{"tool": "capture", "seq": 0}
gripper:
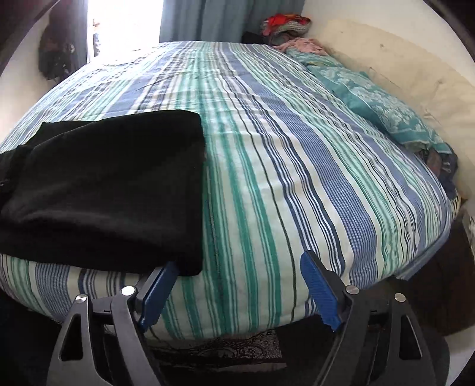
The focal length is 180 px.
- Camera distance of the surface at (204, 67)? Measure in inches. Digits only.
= 19.3
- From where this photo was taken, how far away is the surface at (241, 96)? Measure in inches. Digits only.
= 13.6
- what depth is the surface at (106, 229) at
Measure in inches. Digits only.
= 3.9
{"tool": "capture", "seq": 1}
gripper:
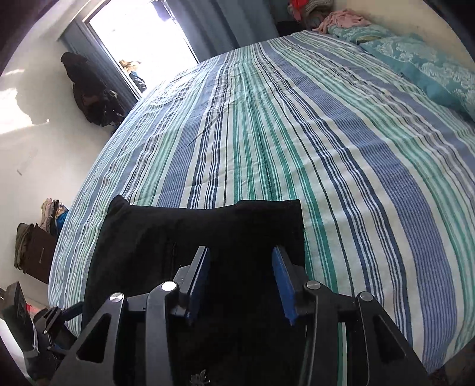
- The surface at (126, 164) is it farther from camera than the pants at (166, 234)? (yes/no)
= Yes.
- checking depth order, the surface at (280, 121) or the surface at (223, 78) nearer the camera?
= surface at (280, 121)
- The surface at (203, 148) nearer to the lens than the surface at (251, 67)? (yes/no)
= Yes.
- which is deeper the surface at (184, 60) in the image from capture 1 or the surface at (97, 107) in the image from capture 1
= surface at (184, 60) in the image from capture 1
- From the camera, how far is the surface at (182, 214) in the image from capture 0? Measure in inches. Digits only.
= 5.1
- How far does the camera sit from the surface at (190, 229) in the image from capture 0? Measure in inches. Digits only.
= 4.8
